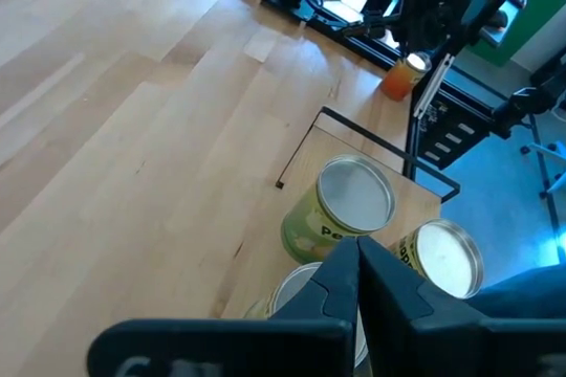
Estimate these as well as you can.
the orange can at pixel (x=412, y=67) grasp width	5.9 cm.
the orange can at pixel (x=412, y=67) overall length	11.2 cm.
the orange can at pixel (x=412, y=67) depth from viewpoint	68.9 cm.
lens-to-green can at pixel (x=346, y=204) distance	26.2 cm.
